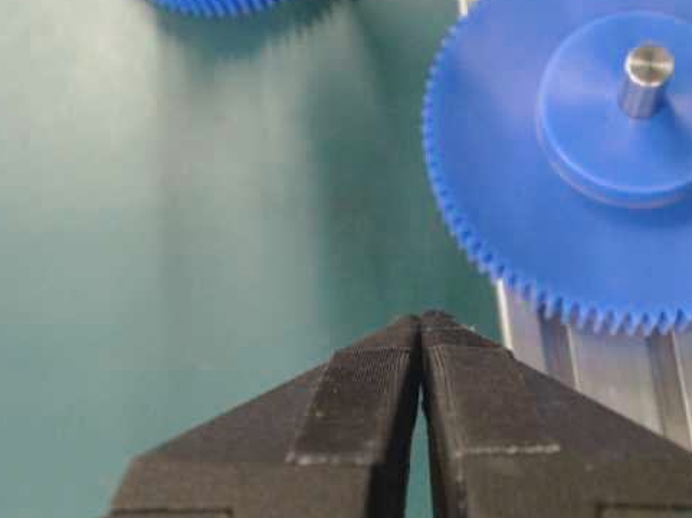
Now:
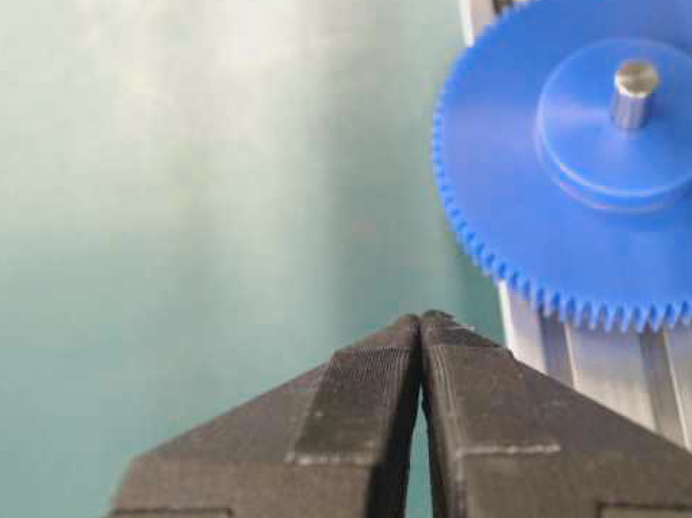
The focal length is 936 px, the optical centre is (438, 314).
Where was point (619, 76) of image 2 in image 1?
[630, 62]
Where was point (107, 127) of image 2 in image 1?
[70, 95]
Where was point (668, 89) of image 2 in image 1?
[683, 75]
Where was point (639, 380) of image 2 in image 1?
[645, 384]
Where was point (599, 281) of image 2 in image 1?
[604, 284]
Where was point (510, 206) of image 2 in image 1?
[508, 200]
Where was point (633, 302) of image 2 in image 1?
[641, 308]
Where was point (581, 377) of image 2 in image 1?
[584, 379]
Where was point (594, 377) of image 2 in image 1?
[598, 380]
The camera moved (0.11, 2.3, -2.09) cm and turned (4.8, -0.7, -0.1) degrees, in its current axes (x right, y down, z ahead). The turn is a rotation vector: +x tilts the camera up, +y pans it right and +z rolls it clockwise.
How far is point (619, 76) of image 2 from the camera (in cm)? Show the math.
Match in image 1: (630, 62)
Lens distortion: small
With the camera's turn undone = (630, 62) rotated by (-4.8, 0.7, 0.1) degrees = (639, 144)
Shift in y = 144 - 76 = 68 px
Pixels from centre = 144 - 314 = -170 px
Depth = (focal length · move down - pixels from centre · move ahead) / shift = (936 · 2.3 - (-170) · (-2.09)) / 68 = (2152.8 - 355.3) / 68 = 1797.5 / 68 = 26.4 cm
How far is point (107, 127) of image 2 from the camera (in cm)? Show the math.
Match in image 1: (70, 95)
Lens distortion: small
With the camera's turn undone = (70, 95) rotated by (-4.8, 0.7, 0.1) degrees = (89, 177)
Shift in y = 177 - 127 = 50 px
Pixels from centre = 177 - 314 = -137 px
Depth = (focal length · move down - pixels from centre · move ahead) / shift = (936 · 2.3 - (-137) · (-2.09)) / 50 = (2152.8 - 286.33) / 50 = 1866.47 / 50 = 37.3 cm
